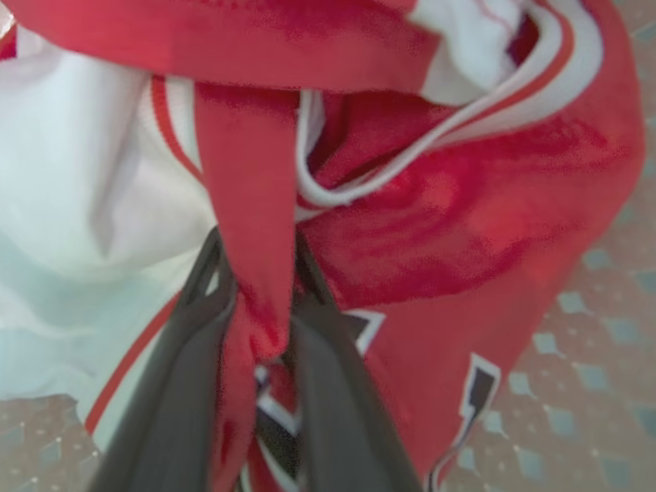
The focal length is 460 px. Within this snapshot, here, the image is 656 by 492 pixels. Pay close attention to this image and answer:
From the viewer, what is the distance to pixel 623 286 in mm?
130

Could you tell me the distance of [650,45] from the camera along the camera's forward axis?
0.142m

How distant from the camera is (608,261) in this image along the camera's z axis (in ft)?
0.450

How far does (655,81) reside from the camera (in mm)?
139

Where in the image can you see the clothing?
[485,208]

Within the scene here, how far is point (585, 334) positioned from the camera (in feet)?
0.442

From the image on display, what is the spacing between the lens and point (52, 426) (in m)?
0.135

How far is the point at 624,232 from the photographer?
0.136 metres
